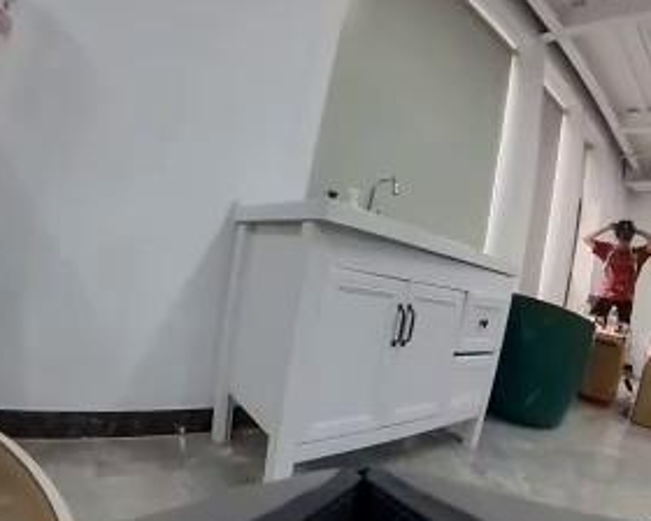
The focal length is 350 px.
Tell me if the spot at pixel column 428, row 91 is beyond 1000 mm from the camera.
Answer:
yes
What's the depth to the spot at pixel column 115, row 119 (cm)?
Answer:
Maybe 94.9 cm.
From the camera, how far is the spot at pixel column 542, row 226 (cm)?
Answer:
Estimated at 271.3 cm.
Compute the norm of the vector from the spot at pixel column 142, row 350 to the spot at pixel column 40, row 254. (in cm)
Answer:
It comes to 41.7 cm.
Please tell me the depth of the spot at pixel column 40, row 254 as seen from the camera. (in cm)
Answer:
86.7 cm.
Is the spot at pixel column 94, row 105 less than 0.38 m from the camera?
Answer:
no
